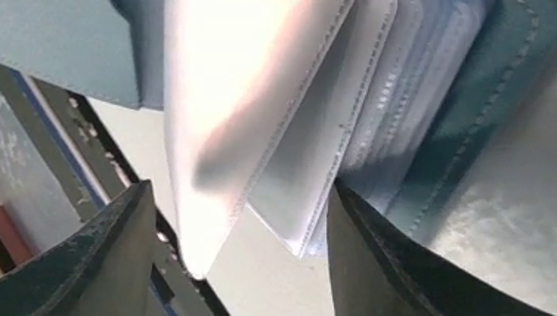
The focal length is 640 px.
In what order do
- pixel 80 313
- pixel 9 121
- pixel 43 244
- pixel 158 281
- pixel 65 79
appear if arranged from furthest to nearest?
pixel 43 244 → pixel 9 121 → pixel 158 281 → pixel 65 79 → pixel 80 313

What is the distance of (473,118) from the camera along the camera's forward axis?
0.122 m

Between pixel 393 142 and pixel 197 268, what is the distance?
6.9cm

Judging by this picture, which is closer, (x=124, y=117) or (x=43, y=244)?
(x=124, y=117)

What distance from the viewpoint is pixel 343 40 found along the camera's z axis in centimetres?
11.5

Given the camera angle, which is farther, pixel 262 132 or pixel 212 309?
pixel 212 309

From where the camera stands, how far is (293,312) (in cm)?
24.0

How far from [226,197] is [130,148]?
15.2 cm

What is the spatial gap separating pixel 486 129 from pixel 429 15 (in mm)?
29

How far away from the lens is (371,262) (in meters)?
0.100

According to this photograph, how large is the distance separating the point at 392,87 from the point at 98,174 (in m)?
0.256

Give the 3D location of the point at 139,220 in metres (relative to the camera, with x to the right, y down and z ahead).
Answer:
(-0.027, 0.012, 0.124)

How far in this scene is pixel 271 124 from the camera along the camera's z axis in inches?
5.14

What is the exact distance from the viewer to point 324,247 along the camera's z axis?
164 millimetres

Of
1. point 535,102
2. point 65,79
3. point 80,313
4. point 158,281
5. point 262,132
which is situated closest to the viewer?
point 80,313

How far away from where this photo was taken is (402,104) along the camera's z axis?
11.9cm

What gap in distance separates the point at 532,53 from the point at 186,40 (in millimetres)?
69

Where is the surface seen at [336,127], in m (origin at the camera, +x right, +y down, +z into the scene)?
(0.011, -0.006, 0.128)

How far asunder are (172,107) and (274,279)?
0.107 meters

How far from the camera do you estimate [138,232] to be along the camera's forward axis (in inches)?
4.77

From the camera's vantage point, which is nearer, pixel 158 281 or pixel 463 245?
pixel 463 245

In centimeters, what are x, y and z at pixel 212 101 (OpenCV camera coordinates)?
(-1.5, -1.2, 13.8)

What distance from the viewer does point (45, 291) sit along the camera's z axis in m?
0.084
